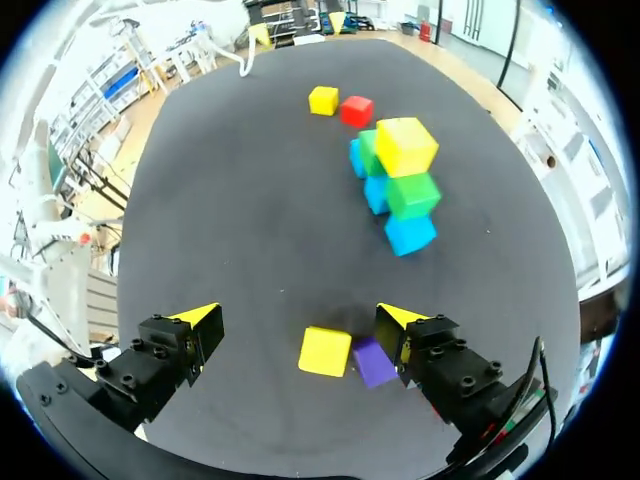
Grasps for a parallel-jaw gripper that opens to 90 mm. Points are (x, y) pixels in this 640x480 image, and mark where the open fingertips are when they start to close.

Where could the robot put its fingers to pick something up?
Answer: [[306, 102], [343, 107]]

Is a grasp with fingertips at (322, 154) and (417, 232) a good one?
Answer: No

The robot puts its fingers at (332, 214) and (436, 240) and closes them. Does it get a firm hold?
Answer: No

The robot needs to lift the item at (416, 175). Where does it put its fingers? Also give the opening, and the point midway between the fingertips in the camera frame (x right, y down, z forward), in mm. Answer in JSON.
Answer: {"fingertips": [[355, 151], [441, 178]], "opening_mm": 68, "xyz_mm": [67, -50, 136]}

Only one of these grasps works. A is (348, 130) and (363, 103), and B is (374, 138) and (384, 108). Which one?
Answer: A

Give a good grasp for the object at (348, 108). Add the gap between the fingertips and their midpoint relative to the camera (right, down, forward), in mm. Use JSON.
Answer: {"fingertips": [[339, 109], [376, 121]], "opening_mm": 52, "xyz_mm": [66, -152, 238]}

